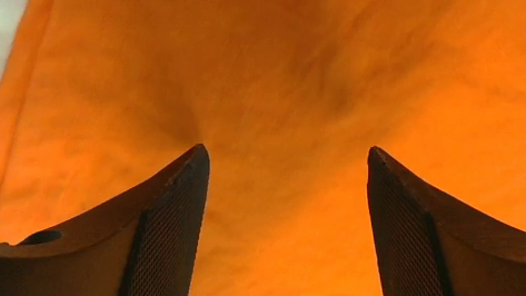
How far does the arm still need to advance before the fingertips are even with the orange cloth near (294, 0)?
About 34 mm along the axis.
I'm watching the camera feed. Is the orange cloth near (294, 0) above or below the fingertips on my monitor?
The orange cloth near (294, 0) appears above the fingertips in the image.
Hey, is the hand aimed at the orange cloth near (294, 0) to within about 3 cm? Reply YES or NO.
NO
